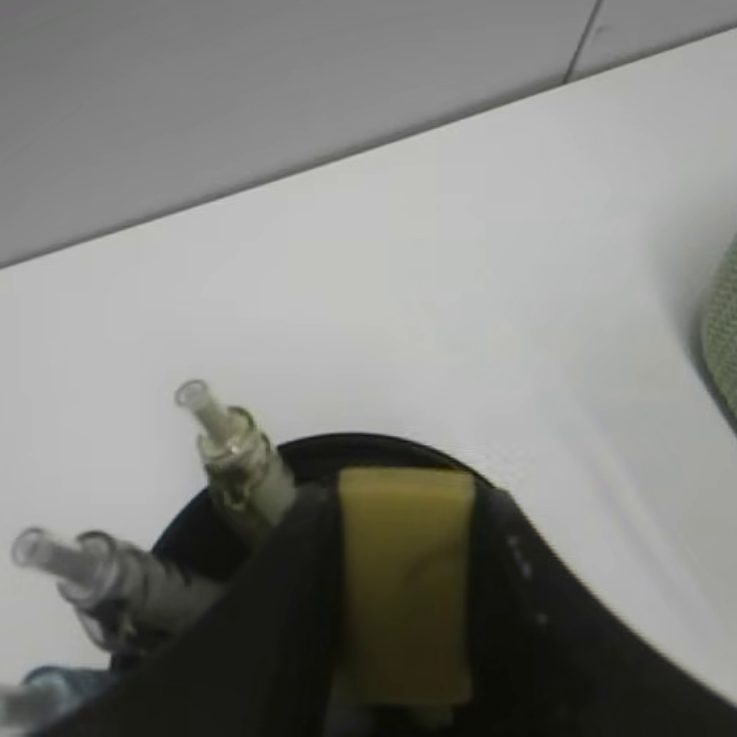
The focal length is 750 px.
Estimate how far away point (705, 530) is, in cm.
25.2
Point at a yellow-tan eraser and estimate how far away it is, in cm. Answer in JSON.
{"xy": [406, 576], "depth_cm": 10.6}
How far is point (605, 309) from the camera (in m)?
0.289
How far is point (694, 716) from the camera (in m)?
0.063
